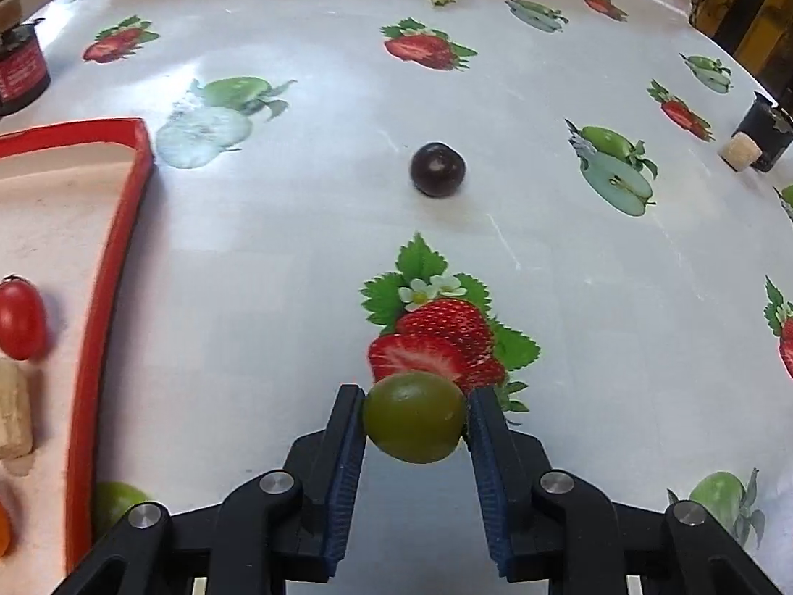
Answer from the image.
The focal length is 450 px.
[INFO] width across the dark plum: 29 mm.
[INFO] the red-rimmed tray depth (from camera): 156 mm.
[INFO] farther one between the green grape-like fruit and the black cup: The black cup.
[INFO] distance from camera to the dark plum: 219 mm.
